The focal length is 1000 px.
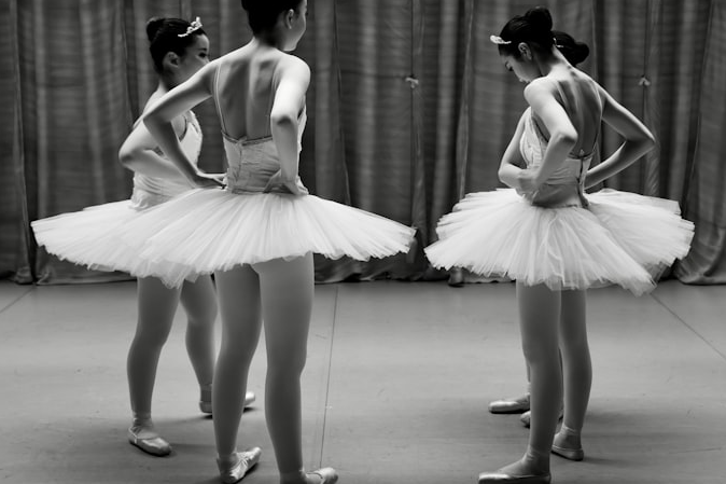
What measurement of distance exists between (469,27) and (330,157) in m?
1.04

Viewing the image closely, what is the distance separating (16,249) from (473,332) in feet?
9.11

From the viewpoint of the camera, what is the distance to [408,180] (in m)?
5.70

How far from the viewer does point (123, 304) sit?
520 centimetres

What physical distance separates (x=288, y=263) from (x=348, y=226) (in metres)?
0.20

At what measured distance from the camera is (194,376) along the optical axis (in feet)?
12.9

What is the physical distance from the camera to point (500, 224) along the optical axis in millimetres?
2890

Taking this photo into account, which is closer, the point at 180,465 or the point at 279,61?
the point at 279,61

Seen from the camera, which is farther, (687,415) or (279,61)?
(687,415)

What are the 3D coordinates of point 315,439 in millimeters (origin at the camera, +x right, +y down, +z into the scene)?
(-155, 630, 3228)

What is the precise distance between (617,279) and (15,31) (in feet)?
12.9

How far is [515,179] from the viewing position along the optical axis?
2817mm

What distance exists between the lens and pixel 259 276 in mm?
2612

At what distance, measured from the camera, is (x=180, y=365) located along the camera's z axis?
4099 mm

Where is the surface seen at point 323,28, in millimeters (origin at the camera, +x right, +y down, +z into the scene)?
(-216, -1173, 5477)

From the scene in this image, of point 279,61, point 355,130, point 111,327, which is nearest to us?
point 279,61

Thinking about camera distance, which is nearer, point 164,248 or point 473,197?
point 164,248

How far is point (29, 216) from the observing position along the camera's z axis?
221 inches

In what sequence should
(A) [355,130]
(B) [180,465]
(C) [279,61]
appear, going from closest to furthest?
(C) [279,61], (B) [180,465], (A) [355,130]

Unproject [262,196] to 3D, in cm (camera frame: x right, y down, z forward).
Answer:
(-26, -12, 256)

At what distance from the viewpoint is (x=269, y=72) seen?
2.51 meters

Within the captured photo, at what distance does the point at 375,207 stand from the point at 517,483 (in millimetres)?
3017

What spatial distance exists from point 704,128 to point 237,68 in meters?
3.85
